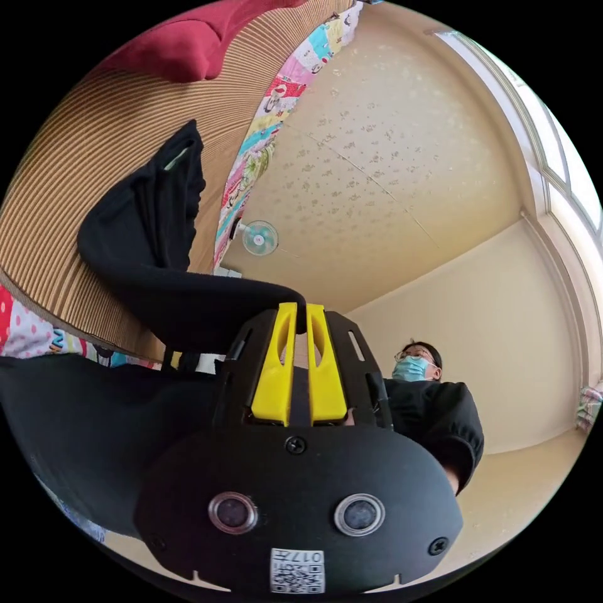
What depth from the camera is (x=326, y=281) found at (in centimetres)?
274.2

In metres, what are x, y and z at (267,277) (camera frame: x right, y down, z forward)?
(-0.568, -0.498, 2.785)

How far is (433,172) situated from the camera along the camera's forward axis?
40.55 inches

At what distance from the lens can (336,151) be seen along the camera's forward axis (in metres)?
1.090

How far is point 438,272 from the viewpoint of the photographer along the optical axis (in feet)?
6.739

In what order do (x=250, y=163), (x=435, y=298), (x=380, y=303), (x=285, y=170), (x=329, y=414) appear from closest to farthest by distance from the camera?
(x=329, y=414)
(x=250, y=163)
(x=285, y=170)
(x=435, y=298)
(x=380, y=303)

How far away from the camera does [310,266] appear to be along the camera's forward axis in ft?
8.089

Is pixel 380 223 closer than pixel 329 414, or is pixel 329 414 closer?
pixel 329 414

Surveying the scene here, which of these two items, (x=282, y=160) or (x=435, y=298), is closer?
(x=282, y=160)

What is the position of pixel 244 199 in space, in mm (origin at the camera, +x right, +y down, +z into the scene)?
(-548, -1017, 1421)

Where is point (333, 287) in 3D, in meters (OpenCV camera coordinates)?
(0.499, -0.341, 2.842)

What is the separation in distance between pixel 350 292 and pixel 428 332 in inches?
54.87

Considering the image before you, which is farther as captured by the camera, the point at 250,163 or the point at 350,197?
the point at 350,197

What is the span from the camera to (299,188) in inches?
57.31

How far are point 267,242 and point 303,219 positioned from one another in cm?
47.8

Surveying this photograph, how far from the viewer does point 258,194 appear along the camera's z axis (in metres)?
1.535

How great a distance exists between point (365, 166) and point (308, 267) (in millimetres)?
1542

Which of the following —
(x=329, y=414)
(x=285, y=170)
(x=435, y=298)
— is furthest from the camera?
(x=435, y=298)

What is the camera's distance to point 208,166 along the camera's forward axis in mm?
439

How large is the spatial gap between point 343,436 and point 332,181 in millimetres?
1788

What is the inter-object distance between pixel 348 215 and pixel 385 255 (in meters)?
0.771

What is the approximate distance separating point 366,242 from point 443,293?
1.281 metres

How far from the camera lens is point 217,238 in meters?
1.112
